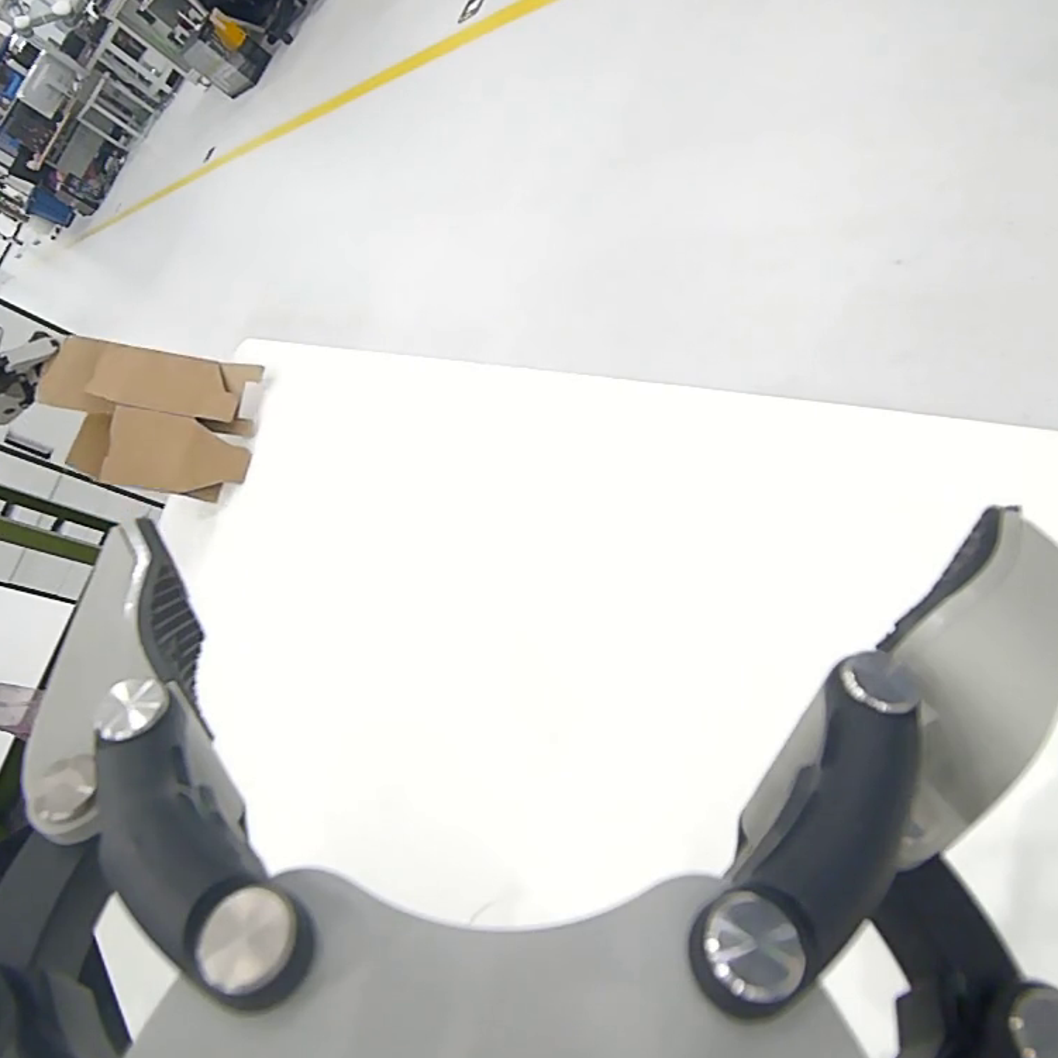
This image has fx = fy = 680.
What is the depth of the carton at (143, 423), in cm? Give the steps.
Physical span ≈ 13.9 cm
Endpoints: (133, 486), (155, 351)
Span in the image = √((155 − 133)² + (486 − 351)²) = 137 px
Distance = focal length × physical span ÷ span in the image = 680 × 13.9 ÷ 137 = 69.0 cm
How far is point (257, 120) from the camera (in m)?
3.600
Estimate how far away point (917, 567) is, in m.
0.261
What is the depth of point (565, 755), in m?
0.338
